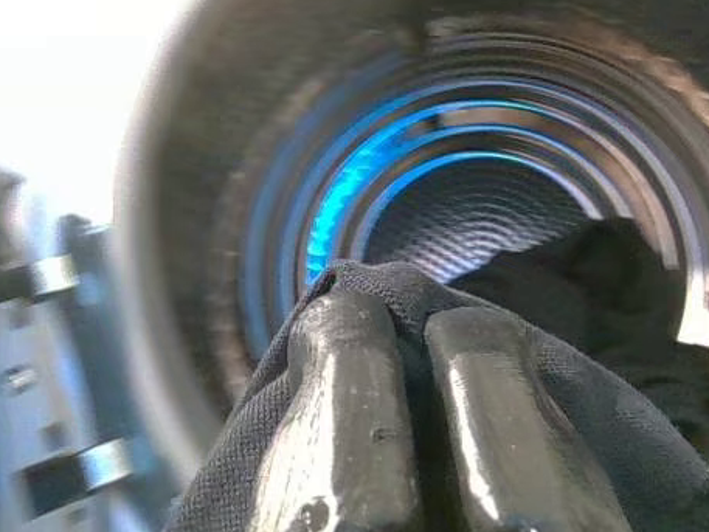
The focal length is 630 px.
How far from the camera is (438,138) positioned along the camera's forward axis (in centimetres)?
74.7

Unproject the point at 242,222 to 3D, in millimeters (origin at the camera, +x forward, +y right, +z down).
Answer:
(643, -114, -44)

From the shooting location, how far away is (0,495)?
0.813ft

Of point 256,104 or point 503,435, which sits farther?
point 256,104

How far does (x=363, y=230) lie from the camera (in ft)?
2.529

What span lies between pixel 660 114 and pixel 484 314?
25.78 inches

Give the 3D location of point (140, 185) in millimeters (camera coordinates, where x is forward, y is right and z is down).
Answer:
(326, -112, -42)

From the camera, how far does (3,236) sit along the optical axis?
0.938ft

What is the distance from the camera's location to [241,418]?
8.8 centimetres

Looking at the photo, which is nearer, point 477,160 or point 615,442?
point 615,442

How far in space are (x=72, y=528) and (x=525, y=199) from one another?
611 millimetres

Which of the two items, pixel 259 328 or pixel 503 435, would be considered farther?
pixel 259 328

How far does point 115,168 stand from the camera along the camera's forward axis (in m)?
0.325

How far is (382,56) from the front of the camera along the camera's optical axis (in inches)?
26.85

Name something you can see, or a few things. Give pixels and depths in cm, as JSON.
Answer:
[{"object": "blue-lit drum", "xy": [469, 197], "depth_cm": 76.0}]

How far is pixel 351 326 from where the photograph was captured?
0.079 metres

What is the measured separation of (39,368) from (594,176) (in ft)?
2.036

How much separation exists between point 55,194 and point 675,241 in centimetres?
59.8
